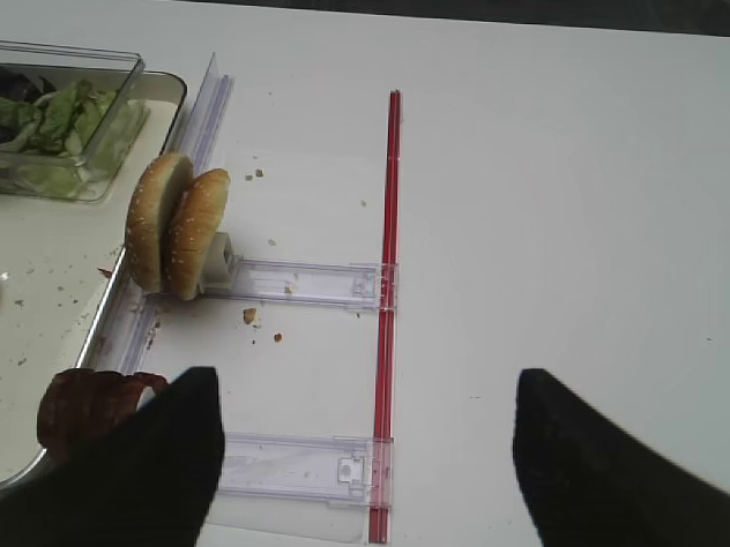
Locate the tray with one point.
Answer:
(43, 344)

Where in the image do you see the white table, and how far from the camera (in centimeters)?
(551, 227), 45.2 centimeters

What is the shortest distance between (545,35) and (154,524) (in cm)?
64.6

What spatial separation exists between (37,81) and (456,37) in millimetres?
411

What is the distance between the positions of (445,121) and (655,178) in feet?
0.62

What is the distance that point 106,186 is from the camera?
1.491 feet

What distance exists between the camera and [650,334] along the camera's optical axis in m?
0.40

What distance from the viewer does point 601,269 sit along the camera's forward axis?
1.407 feet

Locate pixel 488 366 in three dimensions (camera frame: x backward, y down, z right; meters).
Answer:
(-0.379, 0.062, 0.082)

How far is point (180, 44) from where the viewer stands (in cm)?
57.8

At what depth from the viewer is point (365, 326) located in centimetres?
39.3

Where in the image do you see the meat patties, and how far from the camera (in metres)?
(83, 410), 0.285 metres

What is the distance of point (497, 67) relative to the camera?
575mm

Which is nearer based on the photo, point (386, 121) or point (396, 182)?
point (396, 182)

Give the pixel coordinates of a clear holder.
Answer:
[298,284]

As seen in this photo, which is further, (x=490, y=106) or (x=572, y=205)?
(x=490, y=106)

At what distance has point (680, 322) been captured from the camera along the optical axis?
405 millimetres

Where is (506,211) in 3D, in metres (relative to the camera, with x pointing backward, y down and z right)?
(-0.460, -0.051, 0.116)

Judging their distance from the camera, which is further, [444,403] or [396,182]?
[396,182]

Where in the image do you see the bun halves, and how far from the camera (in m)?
(176, 233), 0.338 m

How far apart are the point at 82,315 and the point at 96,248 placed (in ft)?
0.19

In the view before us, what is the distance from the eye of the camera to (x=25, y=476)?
12.03 inches
